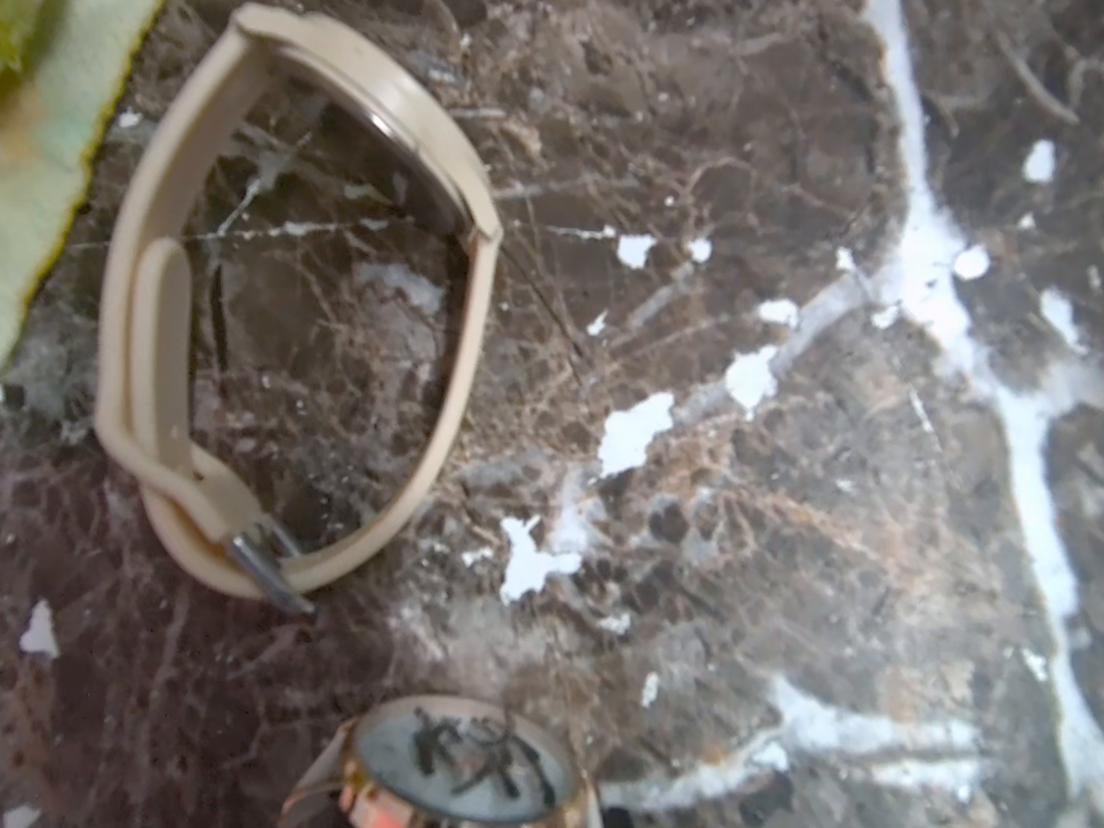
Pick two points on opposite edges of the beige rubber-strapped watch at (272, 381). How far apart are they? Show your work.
Physical size ≈ 6.8 cm
Edge pixels: (217, 589), (364, 38)
Apparent size = √((364 - 217)² + (589 - 38)²) = 570 px
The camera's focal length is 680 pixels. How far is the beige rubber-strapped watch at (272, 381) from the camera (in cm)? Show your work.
Depth = focal length × physical size / apparent size = 680 × 6.8 / 570 = 8.1 cm
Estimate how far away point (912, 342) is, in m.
0.106
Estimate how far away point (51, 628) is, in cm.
10.9
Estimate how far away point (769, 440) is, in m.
0.106
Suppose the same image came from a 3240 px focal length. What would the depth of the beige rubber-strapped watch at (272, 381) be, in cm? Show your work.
Depth = focal length × physical size / apparent size = 3240 × 6.8 / 570 = 38.7 cm
